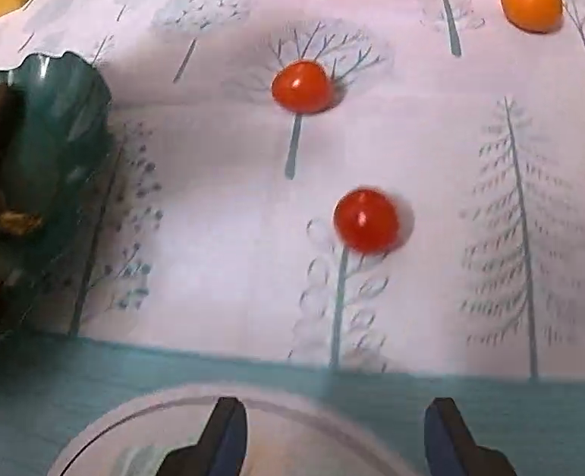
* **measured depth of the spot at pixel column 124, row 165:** 25 cm
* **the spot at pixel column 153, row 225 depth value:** 23 cm
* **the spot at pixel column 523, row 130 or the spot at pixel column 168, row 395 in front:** the spot at pixel column 168, row 395
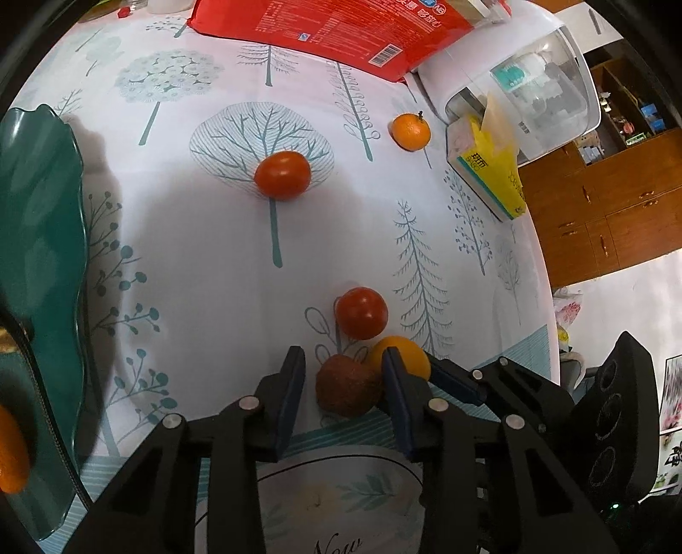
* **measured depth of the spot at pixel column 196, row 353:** 10 cm
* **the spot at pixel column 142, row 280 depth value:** 9 cm
